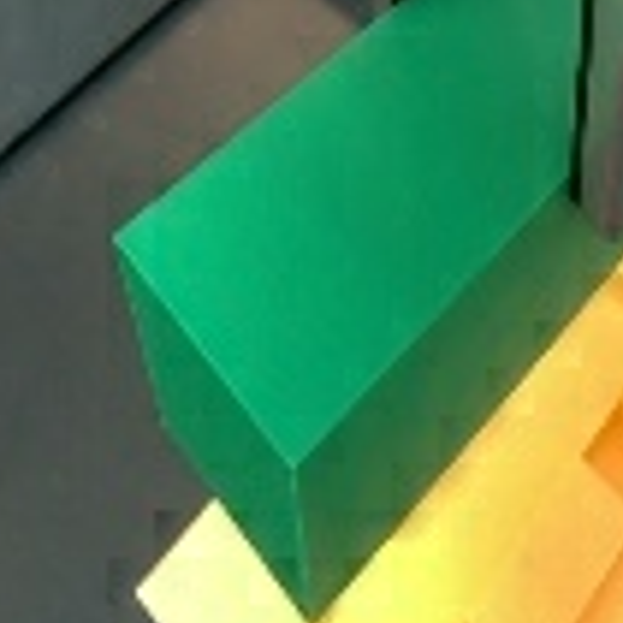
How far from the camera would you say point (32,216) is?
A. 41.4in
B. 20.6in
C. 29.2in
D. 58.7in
B.

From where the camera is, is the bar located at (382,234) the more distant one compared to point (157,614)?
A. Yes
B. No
B.

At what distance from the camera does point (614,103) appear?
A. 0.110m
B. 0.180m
A.

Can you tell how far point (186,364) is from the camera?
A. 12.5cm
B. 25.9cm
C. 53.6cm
A.

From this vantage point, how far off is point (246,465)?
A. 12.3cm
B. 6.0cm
A.

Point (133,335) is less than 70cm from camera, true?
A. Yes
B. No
A.

